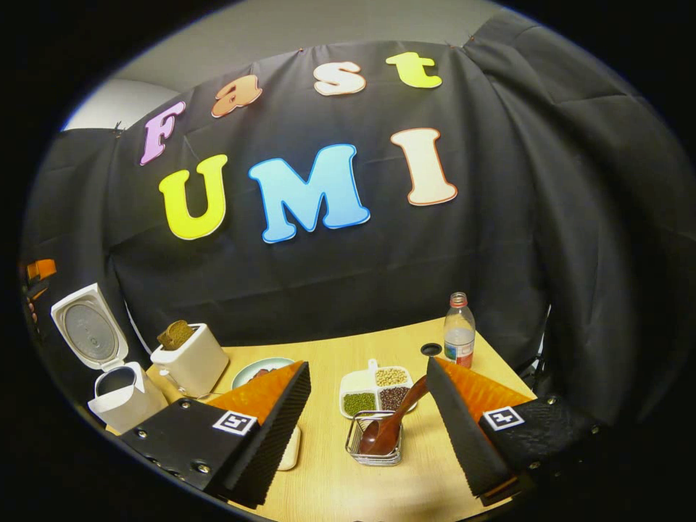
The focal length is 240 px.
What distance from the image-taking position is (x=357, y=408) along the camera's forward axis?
371 millimetres

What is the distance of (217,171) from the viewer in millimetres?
663

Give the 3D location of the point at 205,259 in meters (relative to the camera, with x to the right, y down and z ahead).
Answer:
(-0.508, -0.010, 0.719)

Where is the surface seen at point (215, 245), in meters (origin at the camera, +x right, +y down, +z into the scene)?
(-0.458, -0.063, 0.712)

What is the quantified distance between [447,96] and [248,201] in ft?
2.753

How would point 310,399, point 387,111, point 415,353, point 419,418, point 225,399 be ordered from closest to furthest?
point 225,399
point 419,418
point 310,399
point 415,353
point 387,111

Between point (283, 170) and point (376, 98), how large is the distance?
1.446 feet

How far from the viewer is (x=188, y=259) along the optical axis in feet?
2.344

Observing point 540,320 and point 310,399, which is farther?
point 540,320

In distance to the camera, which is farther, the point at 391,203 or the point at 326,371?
the point at 391,203

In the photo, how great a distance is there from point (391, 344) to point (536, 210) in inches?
25.65

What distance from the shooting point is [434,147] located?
25.35 inches

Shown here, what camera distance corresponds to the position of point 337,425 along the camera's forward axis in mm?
340

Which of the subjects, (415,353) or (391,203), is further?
(391,203)

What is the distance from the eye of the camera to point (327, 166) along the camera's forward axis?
2.191 feet

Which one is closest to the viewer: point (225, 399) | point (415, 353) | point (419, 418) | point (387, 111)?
point (225, 399)

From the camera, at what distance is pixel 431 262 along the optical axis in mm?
711

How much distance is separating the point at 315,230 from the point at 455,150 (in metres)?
0.562

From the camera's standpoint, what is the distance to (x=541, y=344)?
0.599 metres

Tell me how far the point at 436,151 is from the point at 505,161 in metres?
0.248

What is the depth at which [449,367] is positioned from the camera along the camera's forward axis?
117 millimetres

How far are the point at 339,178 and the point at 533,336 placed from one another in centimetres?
91.7

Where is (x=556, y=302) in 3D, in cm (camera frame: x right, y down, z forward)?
(64.4, 14.4, 49.6)
